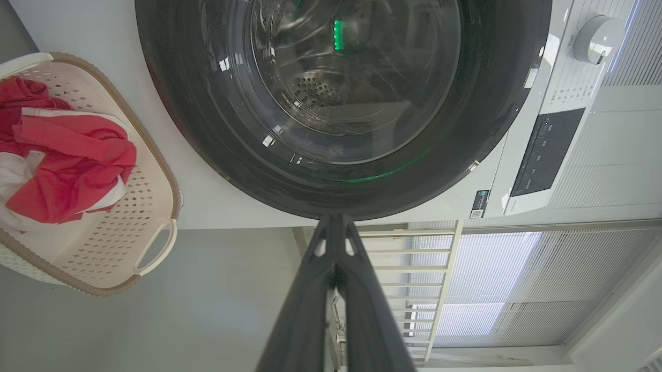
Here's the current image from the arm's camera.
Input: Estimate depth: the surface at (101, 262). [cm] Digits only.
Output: 38
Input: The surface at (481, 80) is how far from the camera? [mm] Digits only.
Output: 298
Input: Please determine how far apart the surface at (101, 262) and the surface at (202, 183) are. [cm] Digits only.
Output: 18
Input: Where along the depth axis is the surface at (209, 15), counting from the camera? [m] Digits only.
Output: 0.29
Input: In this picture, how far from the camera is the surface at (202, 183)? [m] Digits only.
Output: 0.46
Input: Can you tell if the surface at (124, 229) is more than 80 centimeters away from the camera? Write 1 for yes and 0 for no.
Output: 0
